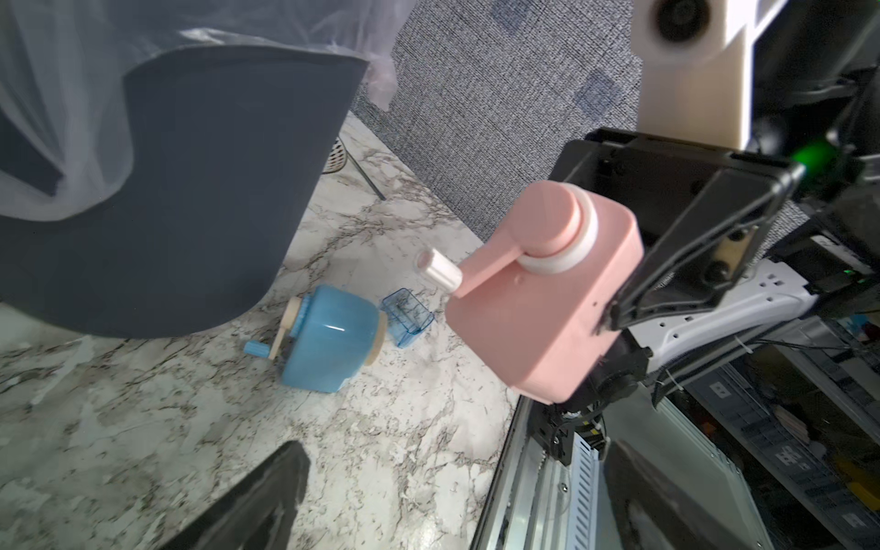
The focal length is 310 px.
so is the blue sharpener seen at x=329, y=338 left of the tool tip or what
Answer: yes
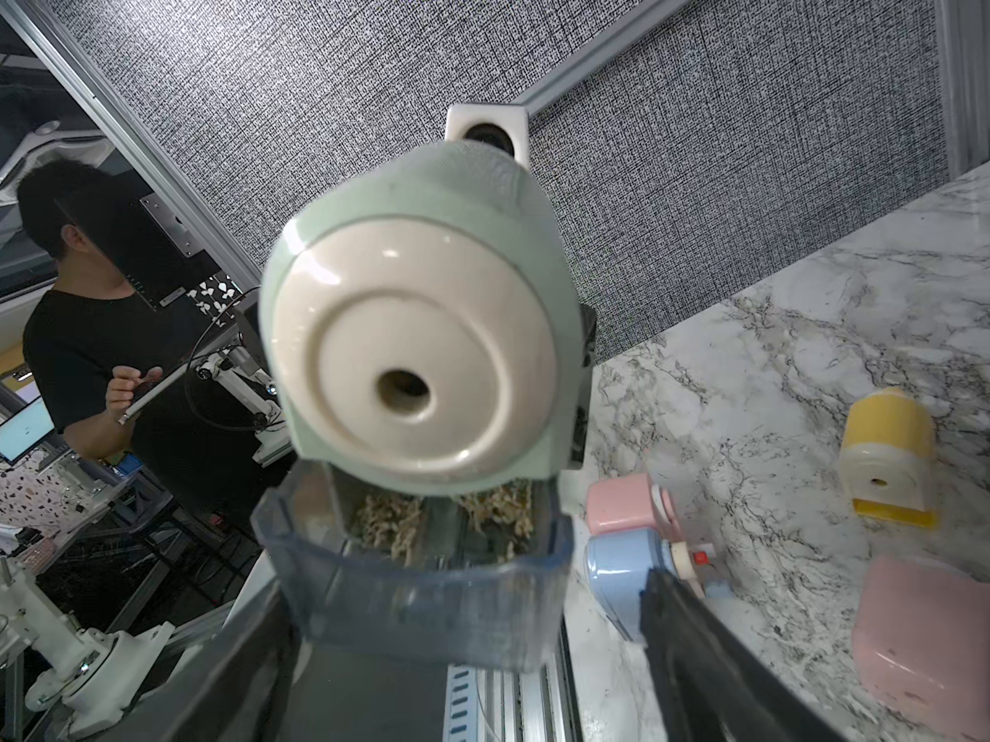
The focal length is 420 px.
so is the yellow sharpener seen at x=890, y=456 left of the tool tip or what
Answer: no
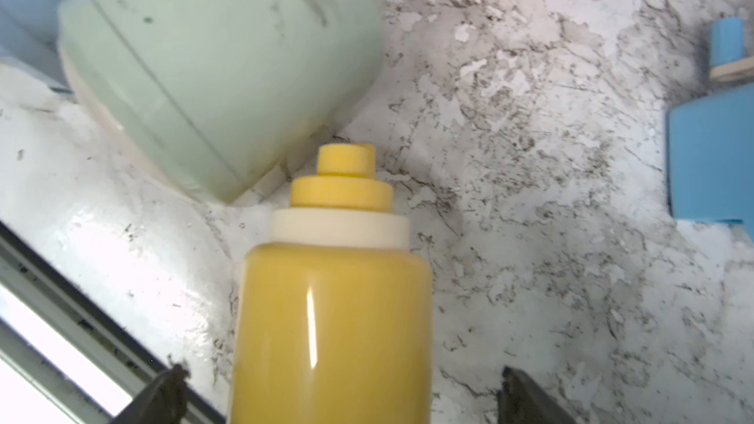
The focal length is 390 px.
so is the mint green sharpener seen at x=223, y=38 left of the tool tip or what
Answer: yes
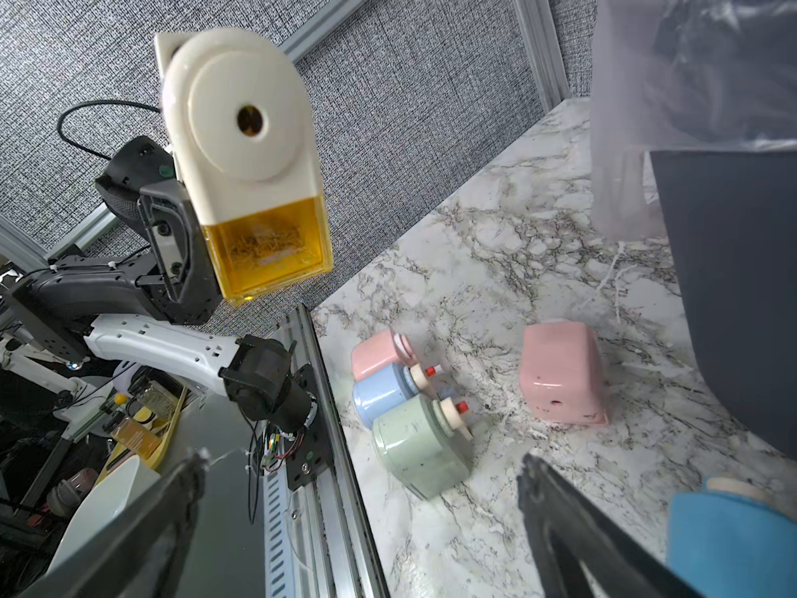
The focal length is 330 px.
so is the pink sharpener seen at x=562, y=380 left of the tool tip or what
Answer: no
